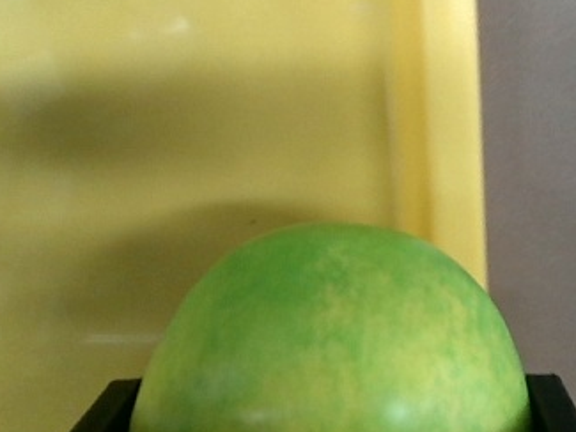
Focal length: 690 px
> distance camera the surface at x=351, y=55
19.5 centimetres.
> Need depth of the surface at x=204, y=358 from the camera.
12.5 centimetres.
> So how far is the surface at x=25, y=66 from the apple @ x=334, y=399? Not visible? Then just say "skip".
15.0 centimetres.
